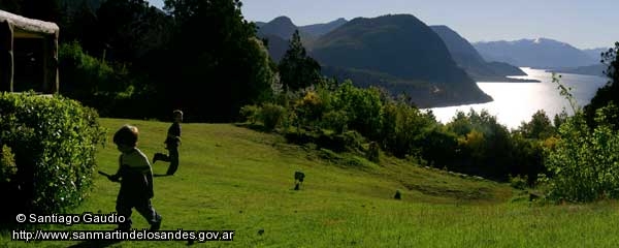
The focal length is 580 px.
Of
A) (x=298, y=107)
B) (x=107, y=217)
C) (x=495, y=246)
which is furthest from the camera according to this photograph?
(x=298, y=107)

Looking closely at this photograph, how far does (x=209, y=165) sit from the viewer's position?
31.5 m

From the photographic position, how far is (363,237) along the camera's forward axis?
43.3 ft

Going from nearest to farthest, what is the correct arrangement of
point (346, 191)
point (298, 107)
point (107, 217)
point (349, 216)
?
point (107, 217) → point (349, 216) → point (346, 191) → point (298, 107)

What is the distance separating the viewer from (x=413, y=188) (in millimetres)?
41750

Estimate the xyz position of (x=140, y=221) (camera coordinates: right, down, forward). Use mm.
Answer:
(-4330, 2503, 14781)

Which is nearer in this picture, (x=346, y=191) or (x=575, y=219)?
(x=575, y=219)

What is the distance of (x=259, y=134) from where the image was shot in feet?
172

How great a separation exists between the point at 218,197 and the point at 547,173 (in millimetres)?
57518

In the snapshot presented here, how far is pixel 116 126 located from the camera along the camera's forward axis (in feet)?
129

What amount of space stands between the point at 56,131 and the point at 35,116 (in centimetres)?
61

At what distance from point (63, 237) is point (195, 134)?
31.6m

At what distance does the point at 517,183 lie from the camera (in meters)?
58.2

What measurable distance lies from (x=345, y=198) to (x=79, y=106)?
12900 mm

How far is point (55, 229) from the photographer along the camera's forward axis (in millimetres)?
13438

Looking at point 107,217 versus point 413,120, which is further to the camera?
point 413,120

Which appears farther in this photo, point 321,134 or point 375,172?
point 321,134

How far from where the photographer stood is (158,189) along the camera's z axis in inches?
813

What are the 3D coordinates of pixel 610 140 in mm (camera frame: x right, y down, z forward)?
(13066, 695, 25016)

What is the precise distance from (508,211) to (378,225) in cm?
625

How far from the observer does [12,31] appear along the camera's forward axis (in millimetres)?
15953

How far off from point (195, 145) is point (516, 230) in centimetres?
2892

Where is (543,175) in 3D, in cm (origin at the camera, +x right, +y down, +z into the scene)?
(1188, 260, 2928)
